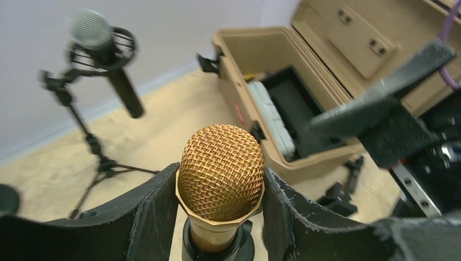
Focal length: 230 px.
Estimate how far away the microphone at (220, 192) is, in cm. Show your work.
True span ≈ 4.5 cm
Opposite edges: (176, 192), (263, 192)
Span in the image = 263 − 176 = 87 px
Distance from the camera = focal length × true span / span in the image = 230 × 4.5 / 87 = 11.9 cm
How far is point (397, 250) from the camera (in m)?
0.04
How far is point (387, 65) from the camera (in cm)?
48.7
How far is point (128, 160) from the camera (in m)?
0.56
